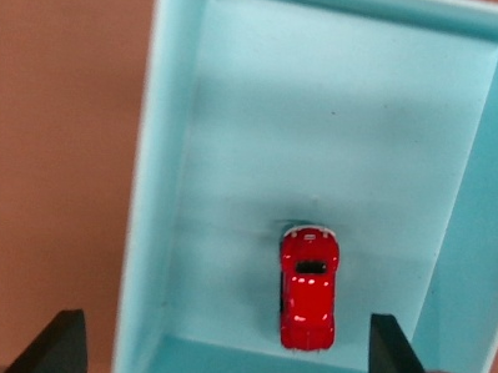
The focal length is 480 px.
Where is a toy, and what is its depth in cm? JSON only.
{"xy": [308, 247], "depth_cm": 36.5}
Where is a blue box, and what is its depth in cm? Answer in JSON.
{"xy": [403, 117], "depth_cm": 36.9}
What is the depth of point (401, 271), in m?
0.402
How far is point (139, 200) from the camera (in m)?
0.298
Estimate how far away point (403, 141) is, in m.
0.374
